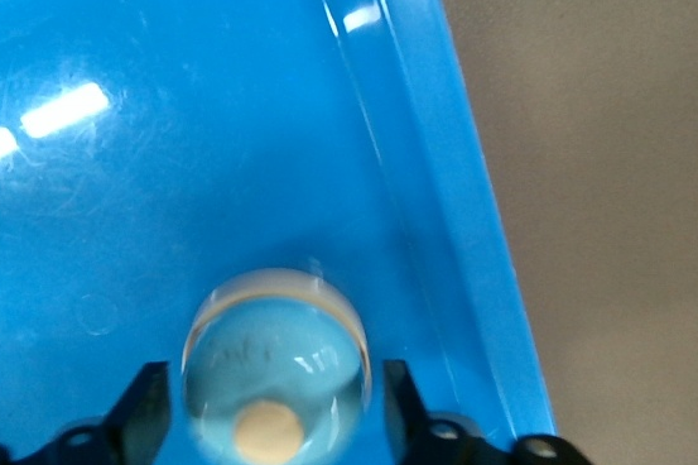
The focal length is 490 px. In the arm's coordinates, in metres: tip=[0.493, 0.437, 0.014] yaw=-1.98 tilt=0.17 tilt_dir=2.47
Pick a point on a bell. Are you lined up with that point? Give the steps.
Bell: at (275, 369)
Where the gripper would land: (274, 379)
Offset right in the picture ≈ 0.003 m
Offset up in the picture ≈ 0.019 m
Picture right, in the arm's axes = (cos(yaw), sin(yaw)) = (cos(-1.98), sin(-1.98)) = (-0.398, -0.917)
Picture up, in the arm's axes = (-sin(yaw), cos(yaw)) = (0.917, -0.398)
Move = offset right * picture right + offset up * picture up = 0.003 * (-0.398, -0.917) + 0.019 * (0.917, -0.398) = (0.016, -0.010) m
Goal = tip + move = (0.493, 0.437) + (0.016, -0.010) = (0.509, 0.427) m
Distance to move = sqrt(0.016^2 + (-0.010)^2) = 0.019 m
Lined up (within 0.02 m)? 0.019 < 0.02, so yes
